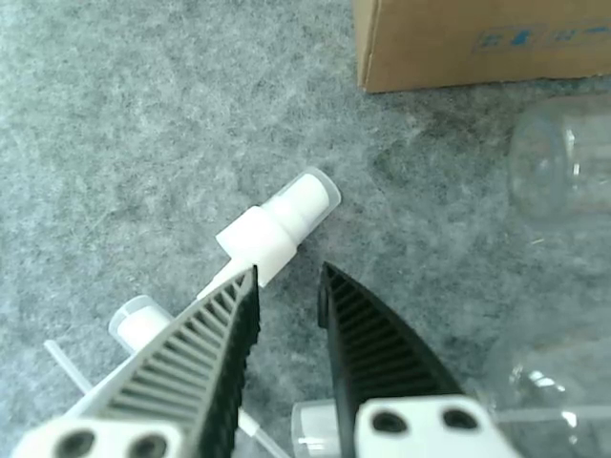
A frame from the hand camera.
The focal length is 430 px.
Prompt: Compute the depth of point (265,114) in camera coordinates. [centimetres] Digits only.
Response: 15.8

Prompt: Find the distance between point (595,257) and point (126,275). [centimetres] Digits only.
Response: 15.5

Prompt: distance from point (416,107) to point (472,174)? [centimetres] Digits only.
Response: 3.1

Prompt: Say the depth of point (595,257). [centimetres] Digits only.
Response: 13.6

